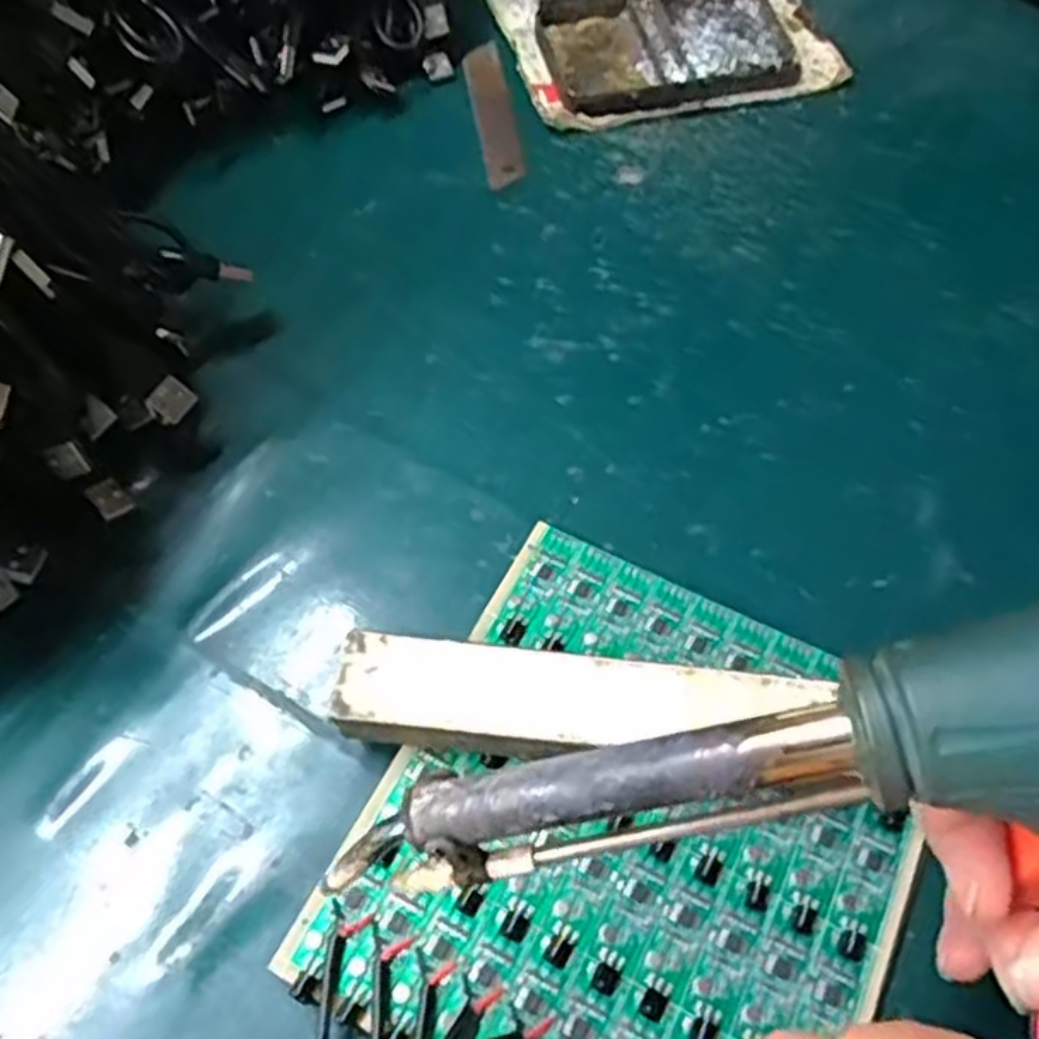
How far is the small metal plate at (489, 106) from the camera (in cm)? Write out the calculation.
Edges: (478, 46), (510, 185)
Actual size ≈ 6.5 cm
Size in pixels = √((510 - 478)² + (185 - 46)²) = 143 px
Focal length ≈ 960 px
Depth = focal length × actual size / size in pixels = 960 × 6.5 / 143 = 43.6 cm
